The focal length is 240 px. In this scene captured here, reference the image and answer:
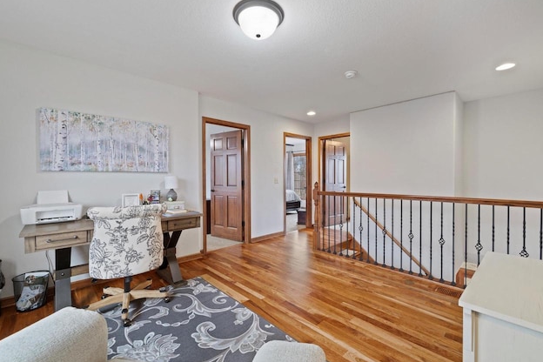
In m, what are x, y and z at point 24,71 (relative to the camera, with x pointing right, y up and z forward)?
(-2.40, 1.06, 2.33)

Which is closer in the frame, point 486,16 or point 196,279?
point 486,16

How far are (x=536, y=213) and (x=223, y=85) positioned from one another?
15.6 ft

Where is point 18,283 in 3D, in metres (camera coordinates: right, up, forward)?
(-2.36, -0.95, 2.24)

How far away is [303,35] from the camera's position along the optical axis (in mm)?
2128

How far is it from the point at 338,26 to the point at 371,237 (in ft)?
12.0

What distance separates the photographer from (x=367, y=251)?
4.25 metres

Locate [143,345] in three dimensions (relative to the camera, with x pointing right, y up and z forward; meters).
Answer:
(-0.93, -1.19, 1.74)

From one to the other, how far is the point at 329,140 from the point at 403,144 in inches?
73.9

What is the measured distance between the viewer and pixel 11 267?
230 centimetres

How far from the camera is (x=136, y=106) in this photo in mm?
2988

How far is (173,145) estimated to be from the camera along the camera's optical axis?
333 centimetres

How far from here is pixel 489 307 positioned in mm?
875

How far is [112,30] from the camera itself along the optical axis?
6.81ft

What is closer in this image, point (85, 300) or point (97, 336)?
point (97, 336)

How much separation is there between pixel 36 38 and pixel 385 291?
13.7 ft

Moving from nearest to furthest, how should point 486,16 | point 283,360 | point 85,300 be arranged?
point 283,360 → point 486,16 → point 85,300

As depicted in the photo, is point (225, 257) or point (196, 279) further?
point (225, 257)

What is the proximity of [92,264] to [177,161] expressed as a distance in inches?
66.6

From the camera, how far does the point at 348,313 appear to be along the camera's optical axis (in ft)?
6.91

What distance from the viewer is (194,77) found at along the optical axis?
9.97ft

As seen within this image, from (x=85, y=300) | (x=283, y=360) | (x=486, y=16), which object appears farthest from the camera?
(x=85, y=300)

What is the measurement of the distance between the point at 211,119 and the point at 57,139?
1.91m
